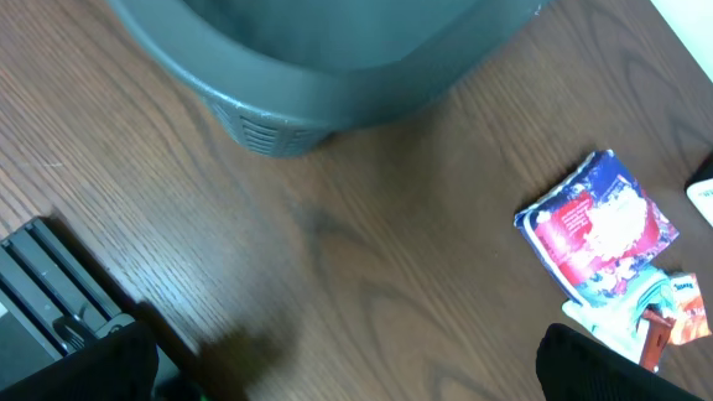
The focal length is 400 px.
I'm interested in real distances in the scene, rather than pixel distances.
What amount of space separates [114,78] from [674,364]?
2.283ft

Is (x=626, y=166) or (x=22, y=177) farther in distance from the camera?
(x=626, y=166)

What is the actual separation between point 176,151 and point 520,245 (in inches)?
14.91

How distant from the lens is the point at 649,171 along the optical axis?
1.715 ft

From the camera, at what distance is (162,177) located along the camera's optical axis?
1.220 feet

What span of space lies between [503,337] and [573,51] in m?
0.368

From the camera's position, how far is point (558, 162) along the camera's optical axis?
488 mm

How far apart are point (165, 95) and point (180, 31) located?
0.303m

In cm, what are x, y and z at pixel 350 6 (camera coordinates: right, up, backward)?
(-0.6, 20.3, -42.3)

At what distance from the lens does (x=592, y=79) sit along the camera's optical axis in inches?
20.49

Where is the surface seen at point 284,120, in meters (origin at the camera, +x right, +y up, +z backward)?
(-0.022, 0.024, -0.121)

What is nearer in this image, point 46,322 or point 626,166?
point 46,322

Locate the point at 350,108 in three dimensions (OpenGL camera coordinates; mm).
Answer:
(-2, 29, -127)

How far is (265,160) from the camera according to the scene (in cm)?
39.8

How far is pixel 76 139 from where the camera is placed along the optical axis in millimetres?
357

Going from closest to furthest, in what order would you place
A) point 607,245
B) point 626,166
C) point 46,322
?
point 46,322 → point 607,245 → point 626,166

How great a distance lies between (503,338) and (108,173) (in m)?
0.430

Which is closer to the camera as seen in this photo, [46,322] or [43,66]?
[46,322]

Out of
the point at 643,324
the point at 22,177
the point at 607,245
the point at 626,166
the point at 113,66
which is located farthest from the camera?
the point at 626,166

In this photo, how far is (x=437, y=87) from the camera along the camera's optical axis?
0.455 ft

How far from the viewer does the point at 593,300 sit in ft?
1.378

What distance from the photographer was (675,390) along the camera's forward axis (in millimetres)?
66

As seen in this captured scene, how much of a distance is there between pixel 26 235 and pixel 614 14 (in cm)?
71.5
